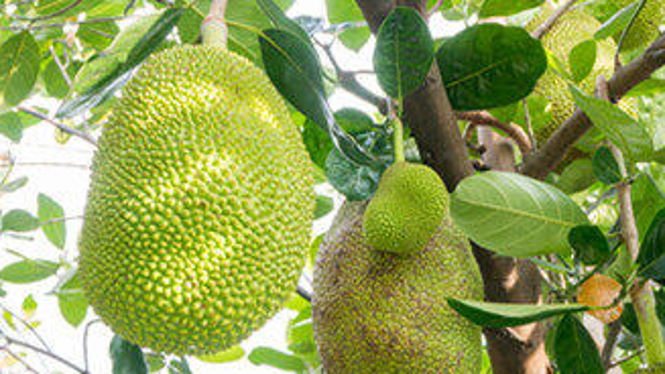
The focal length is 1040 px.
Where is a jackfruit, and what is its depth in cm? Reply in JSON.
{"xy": [194, 206], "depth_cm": 118.7}
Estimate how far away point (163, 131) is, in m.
1.230
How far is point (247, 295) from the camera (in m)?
1.220
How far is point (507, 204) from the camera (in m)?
1.298
